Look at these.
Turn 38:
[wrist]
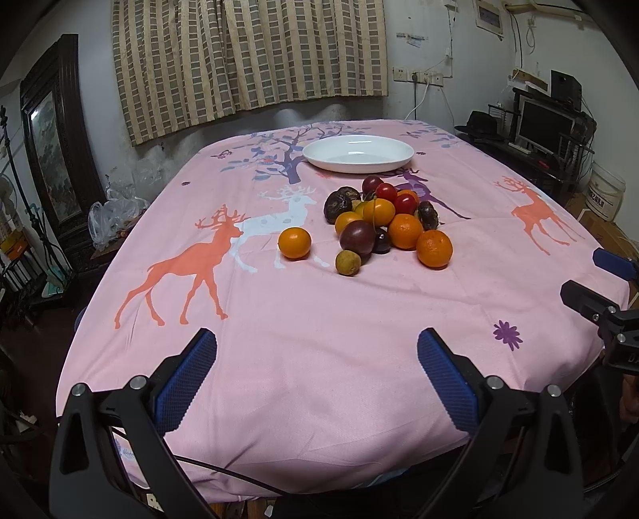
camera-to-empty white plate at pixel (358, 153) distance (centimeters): 56
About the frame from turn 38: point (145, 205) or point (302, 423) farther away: point (145, 205)
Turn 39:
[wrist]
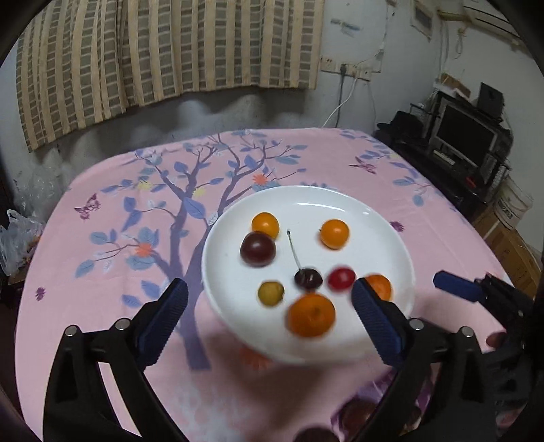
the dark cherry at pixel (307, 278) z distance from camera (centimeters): 21
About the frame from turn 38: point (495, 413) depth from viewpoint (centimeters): 5
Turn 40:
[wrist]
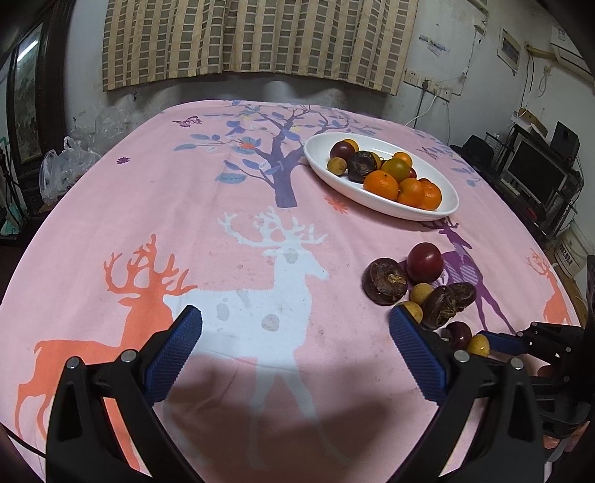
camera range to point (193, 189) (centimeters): 25
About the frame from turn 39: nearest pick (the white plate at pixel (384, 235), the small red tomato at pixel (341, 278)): small red tomato
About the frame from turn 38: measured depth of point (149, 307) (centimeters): 25
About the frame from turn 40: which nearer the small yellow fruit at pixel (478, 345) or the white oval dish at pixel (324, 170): small yellow fruit
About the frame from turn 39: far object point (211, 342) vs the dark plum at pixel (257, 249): dark plum at pixel (257, 249)
